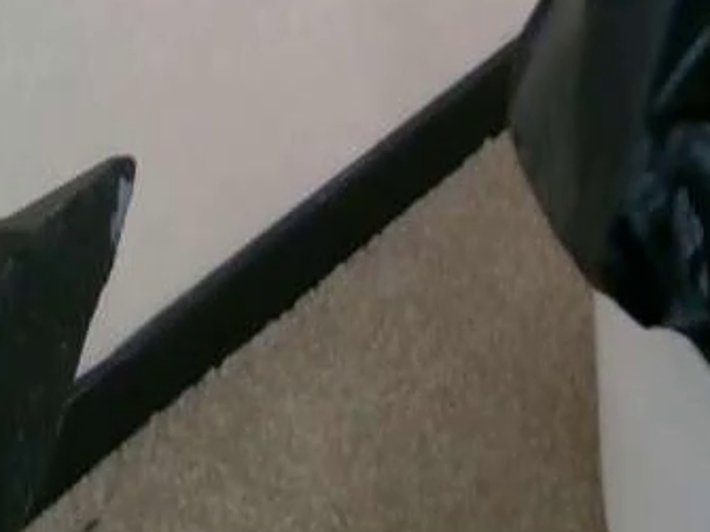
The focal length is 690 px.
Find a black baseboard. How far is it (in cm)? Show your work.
Pixel: (255, 285)
Edge pixels: (249, 245), (293, 299)
Span in the image = sqrt((293 - 249)^2 + (299 - 245)^2) = 70 px
Real span: about 4.8 cm
Distance = focal length * real span / span in the image = 690 * 4.8 / 70 = 47.3 cm
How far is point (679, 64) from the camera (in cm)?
11.5
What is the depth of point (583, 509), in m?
0.368
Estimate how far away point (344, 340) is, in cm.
47.4
